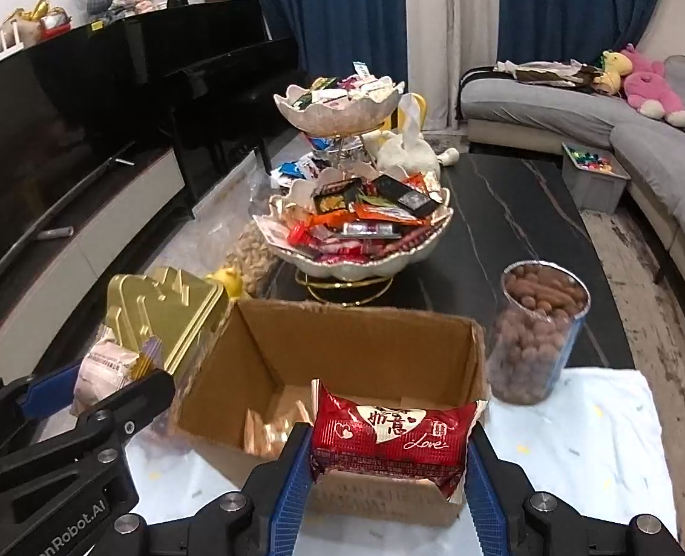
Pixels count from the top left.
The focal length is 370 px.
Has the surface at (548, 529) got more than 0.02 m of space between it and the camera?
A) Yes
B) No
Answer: A
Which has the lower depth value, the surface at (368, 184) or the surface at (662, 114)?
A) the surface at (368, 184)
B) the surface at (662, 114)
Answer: A
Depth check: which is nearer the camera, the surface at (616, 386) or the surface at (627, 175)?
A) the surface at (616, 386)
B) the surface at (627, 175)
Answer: A
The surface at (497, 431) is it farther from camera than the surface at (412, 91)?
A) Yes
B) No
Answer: B
